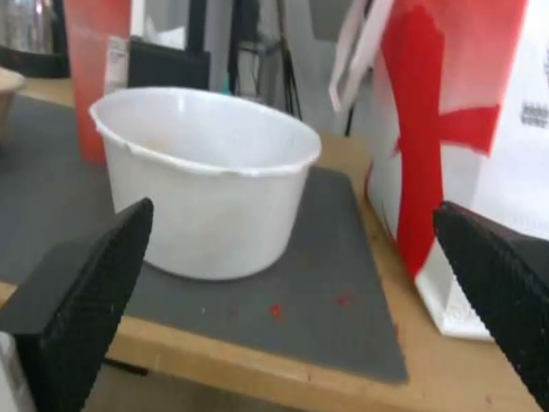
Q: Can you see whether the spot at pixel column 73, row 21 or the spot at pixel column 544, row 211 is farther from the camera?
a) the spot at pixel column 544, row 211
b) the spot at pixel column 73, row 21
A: b
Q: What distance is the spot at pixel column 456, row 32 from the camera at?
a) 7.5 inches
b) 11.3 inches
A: b
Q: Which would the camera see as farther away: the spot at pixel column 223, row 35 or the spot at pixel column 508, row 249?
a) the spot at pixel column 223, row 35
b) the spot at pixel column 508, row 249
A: a
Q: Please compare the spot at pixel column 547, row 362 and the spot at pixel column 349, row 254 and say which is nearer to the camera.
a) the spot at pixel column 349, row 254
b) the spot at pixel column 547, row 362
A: b
